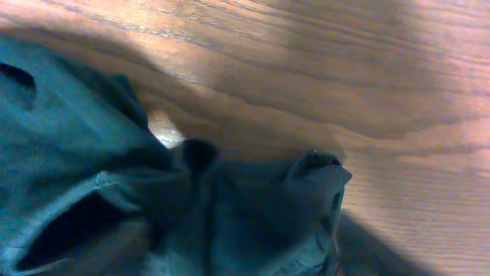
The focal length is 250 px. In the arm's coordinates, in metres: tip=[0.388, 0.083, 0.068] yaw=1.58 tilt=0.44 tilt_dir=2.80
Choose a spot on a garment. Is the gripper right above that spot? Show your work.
Garment: at (242, 217)
Spot straight below the gripper: (226, 190)
Gap right in the image ≈ 0.008 m
Gap up in the image ≈ -0.013 m
Image right, in the arm's axes = (cos(yaw), sin(yaw)) = (cos(1.58), sin(1.58)) = (-0.009, 1.000)
Image up, in the arm's axes = (-sin(yaw), cos(yaw)) = (-1.000, -0.009)
Move = gap right × image right + gap up × image up = 0.008 × (-0.009, 1.000) + (-0.013) × (-1.000, -0.009) = (0.013, 0.008) m
Goal = tip + move = (0.388, 0.083) + (0.013, 0.008) = (0.401, 0.091) m
Distance to move = √(0.013² + 0.008²) = 0.015 m
Lined up (within 0.02 m)? 0.015 < 0.02, so yes
